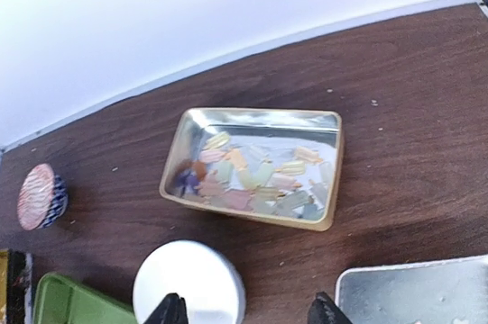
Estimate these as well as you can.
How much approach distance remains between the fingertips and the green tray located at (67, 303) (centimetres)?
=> 17.9
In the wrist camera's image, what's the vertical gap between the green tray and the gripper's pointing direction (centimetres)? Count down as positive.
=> 28.6
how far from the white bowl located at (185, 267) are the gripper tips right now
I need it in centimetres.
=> 20.6
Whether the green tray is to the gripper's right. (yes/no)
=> no
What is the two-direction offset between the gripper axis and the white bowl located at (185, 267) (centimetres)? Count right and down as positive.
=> (-5.6, 13.5)
